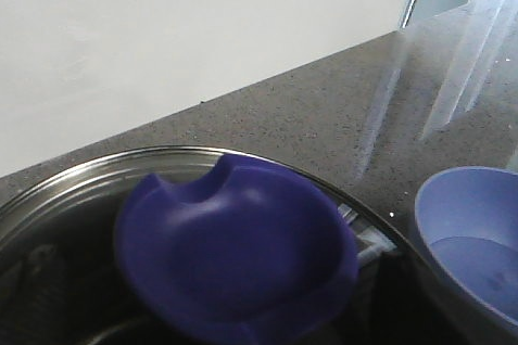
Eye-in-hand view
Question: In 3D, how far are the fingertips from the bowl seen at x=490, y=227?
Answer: About 13 inches.

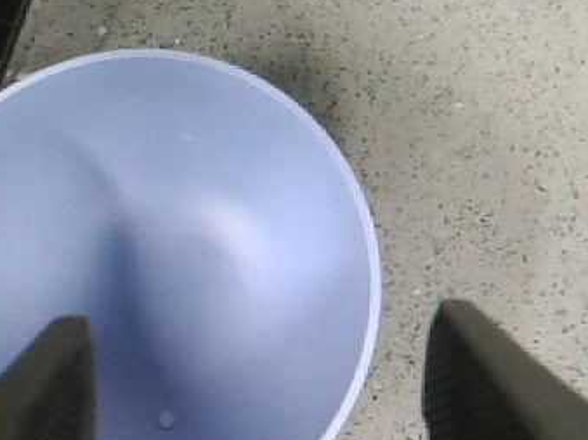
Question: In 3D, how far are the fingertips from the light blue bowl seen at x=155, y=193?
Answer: About 8 inches.

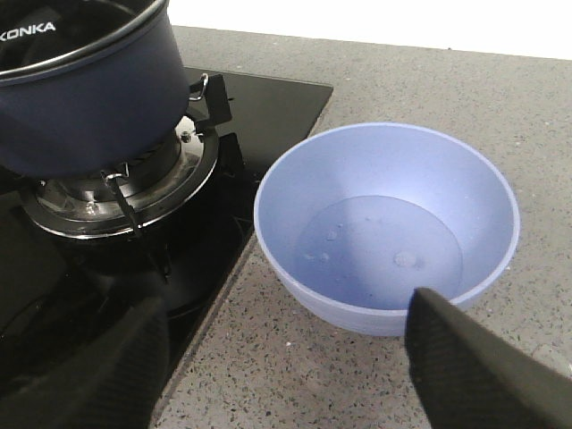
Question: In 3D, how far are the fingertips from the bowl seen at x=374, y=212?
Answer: About 9 inches.

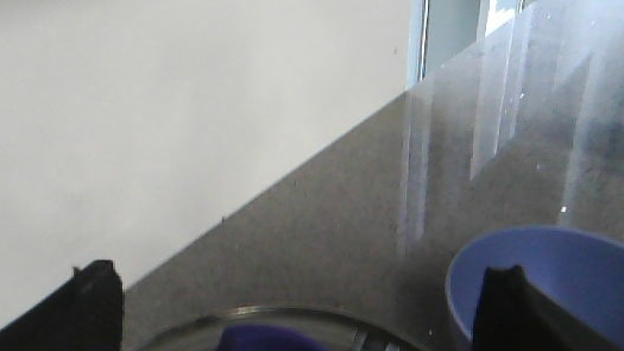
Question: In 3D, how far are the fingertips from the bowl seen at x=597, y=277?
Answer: About 14 inches.

